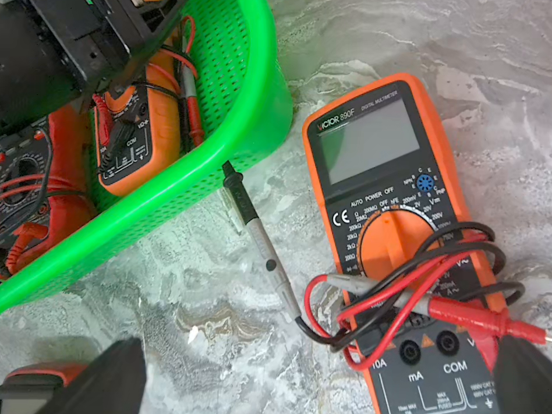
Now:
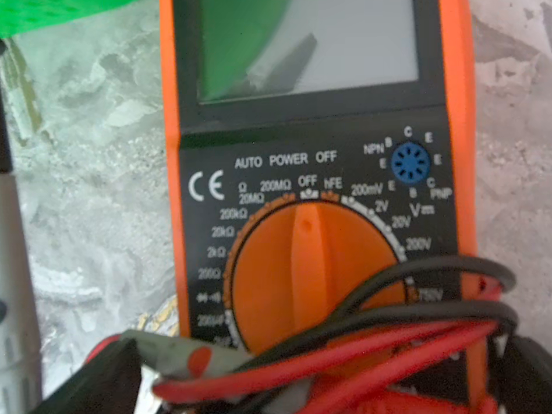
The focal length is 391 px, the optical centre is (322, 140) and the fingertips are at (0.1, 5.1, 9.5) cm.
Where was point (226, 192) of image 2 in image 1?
[350, 218]
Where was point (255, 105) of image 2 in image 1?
[354, 178]
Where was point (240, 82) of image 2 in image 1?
[345, 171]
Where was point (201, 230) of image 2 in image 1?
[342, 238]
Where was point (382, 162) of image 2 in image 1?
[413, 186]
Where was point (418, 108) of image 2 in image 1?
[423, 158]
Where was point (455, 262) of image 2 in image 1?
[456, 225]
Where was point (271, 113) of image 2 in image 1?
[361, 179]
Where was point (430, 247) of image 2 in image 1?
[443, 216]
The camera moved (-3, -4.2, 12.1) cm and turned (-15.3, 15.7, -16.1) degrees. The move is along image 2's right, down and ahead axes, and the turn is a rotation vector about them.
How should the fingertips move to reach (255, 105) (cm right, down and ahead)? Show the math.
Same point in image 1: (354, 178)
Lens distortion: small, but non-square pixels can throw off triangulation
Depth: about 10.1 cm
Right of the camera = (x - centre x) * depth / focal length = (255 - 322) * 10.1 / 391 = -1.7 cm
Down from the camera = (y - centre y) * depth / focal length = (105 - 140) * 10.1 / 391 = -0.9 cm
Offset = (right, down, depth) - fingertips = (-1.7, -0.9, 10.1) - (0.1, 5.1, 9.5) = (-1.8, -6.0, 0.6) cm
Is that point where the fingertips would close? no
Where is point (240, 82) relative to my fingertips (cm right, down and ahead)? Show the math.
Same point in image 1: (345, 171)
Lens distortion: small, but non-square pixels can throw off triangulation
Depth: about 10.3 cm
Right of the camera = (x - centre x) * depth / focal length = (240 - 322) * 10.3 / 391 = -2.2 cm
Down from the camera = (y - centre y) * depth / focal length = (82 - 140) * 10.3 / 391 = -1.5 cm
Offset = (right, down, depth) - fingertips = (-2.2, -1.5, 10.3) - (0.1, 5.1, 9.5) = (-2.3, -6.6, 0.8) cm
Is that point where the fingertips would close? no
